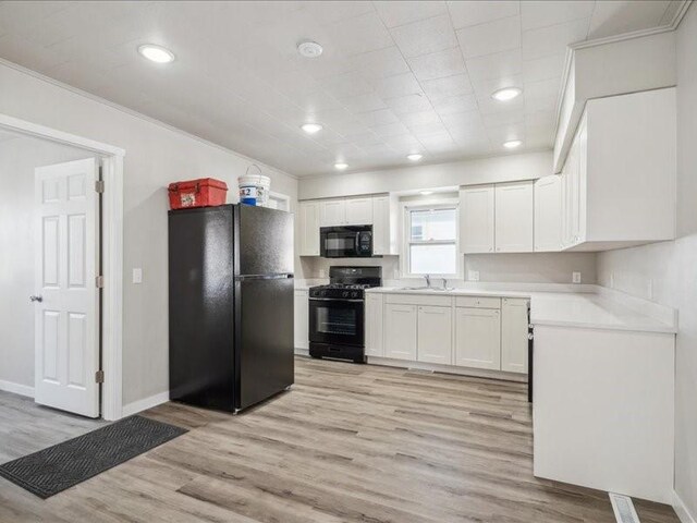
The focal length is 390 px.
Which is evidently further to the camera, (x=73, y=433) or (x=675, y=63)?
(x=73, y=433)

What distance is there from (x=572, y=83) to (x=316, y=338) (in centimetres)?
392

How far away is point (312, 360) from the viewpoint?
508 centimetres

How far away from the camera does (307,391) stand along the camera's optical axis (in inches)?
150

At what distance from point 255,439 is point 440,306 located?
99.9 inches

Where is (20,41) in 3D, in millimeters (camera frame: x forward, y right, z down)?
(2188, -1863, -1245)

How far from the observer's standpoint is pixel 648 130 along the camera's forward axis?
2082 millimetres

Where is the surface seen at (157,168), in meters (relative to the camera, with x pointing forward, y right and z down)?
(3.43, -1.70, -0.83)

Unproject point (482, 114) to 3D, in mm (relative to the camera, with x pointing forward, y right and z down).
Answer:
(3250, 1134, -1235)

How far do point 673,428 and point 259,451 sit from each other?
237 centimetres

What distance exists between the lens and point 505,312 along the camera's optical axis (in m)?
4.13

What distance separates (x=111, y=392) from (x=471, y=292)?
3.56 m

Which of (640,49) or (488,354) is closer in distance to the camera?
(640,49)

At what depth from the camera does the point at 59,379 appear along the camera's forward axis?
325cm

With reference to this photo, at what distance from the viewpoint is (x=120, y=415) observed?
3076 mm

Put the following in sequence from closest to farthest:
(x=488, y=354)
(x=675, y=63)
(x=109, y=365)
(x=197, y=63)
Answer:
(x=675, y=63)
(x=197, y=63)
(x=109, y=365)
(x=488, y=354)

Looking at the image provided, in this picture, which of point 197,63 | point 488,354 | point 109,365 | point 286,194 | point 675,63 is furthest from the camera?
point 286,194

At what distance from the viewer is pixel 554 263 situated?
14.7 feet

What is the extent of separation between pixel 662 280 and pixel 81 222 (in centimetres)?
408

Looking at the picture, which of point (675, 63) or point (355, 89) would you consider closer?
point (675, 63)

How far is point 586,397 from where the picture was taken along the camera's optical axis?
2.16 metres

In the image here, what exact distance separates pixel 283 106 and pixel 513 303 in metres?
3.01

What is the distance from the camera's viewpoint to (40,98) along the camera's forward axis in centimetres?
259
